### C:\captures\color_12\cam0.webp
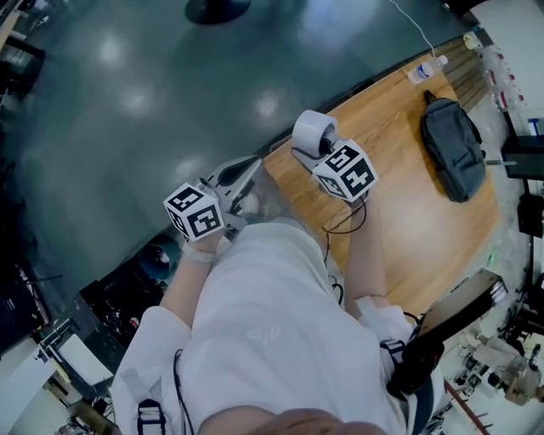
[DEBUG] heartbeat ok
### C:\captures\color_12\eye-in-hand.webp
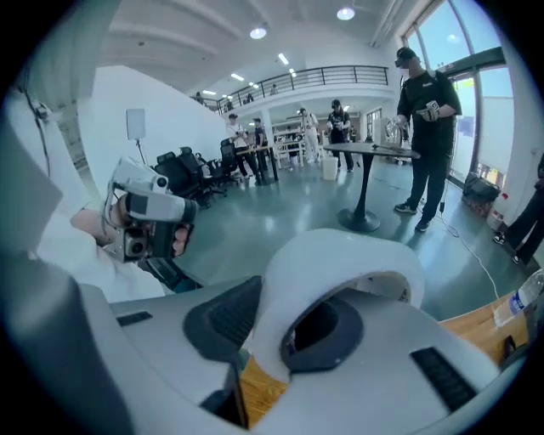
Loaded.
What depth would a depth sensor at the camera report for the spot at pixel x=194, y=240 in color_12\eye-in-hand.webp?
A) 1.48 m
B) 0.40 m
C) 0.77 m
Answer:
A) 1.48 m
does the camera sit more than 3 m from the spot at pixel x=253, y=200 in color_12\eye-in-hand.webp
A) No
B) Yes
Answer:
A) No
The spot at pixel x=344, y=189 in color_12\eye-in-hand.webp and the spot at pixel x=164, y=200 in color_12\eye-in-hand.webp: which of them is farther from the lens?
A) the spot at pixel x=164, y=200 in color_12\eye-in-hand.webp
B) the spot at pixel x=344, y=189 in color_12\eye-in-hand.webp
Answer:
B) the spot at pixel x=344, y=189 in color_12\eye-in-hand.webp
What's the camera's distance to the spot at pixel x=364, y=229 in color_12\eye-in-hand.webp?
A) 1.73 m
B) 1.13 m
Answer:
B) 1.13 m
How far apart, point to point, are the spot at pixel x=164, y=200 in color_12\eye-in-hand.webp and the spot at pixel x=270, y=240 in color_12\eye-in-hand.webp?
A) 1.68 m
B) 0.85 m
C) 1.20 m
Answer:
C) 1.20 m
